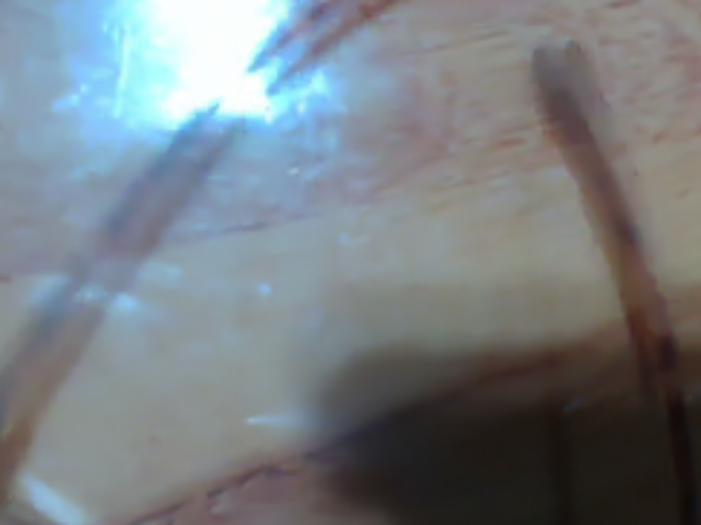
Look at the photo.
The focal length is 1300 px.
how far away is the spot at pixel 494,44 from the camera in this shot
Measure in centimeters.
22.0
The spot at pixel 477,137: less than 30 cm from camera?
Yes
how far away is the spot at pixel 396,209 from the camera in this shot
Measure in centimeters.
22.0
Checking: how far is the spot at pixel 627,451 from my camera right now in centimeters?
22.4
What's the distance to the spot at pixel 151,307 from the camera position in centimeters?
21.9
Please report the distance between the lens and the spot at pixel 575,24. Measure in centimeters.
22.1
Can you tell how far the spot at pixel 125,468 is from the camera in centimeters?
21.9
